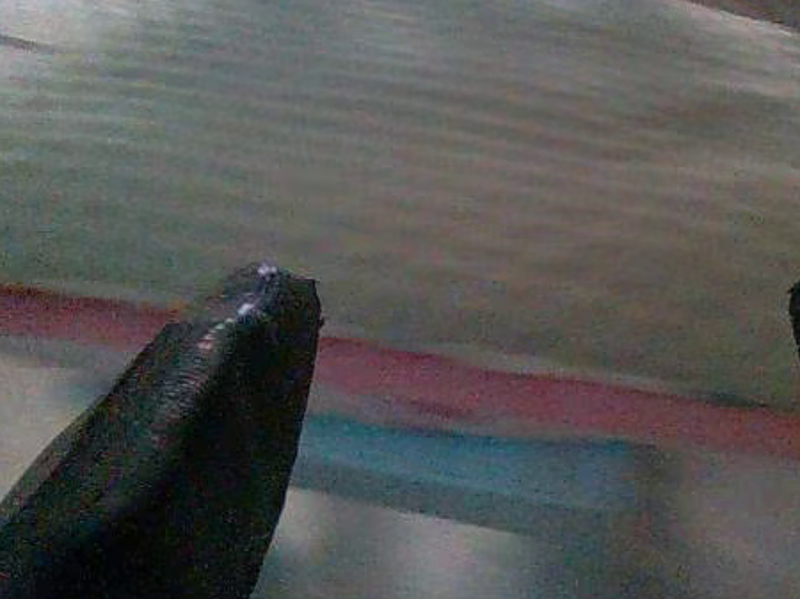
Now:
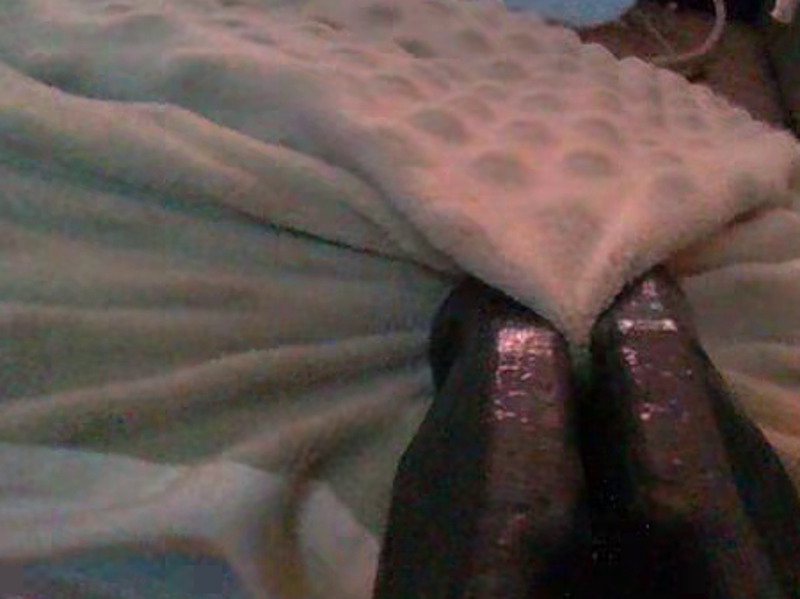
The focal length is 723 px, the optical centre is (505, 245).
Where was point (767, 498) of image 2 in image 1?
on the gripper
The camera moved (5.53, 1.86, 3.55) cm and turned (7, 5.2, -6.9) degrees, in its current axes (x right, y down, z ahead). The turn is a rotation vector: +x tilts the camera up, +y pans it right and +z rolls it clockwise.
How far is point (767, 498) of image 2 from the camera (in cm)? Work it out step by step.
Same point in image 1: it moves with the camera, so can't triangulate
Depth by eye: about 6.0 cm
